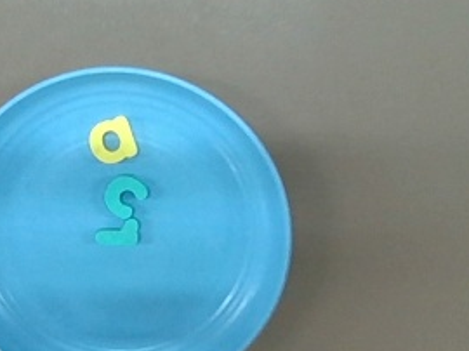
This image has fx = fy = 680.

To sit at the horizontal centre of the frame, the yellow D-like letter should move right.
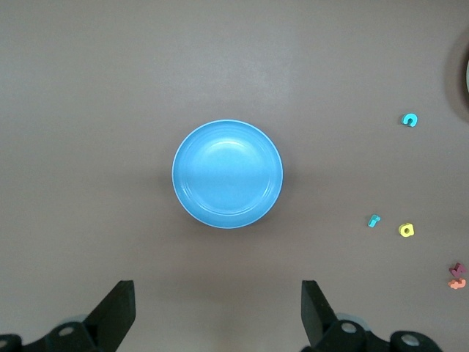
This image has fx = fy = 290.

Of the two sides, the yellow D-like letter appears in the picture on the right.
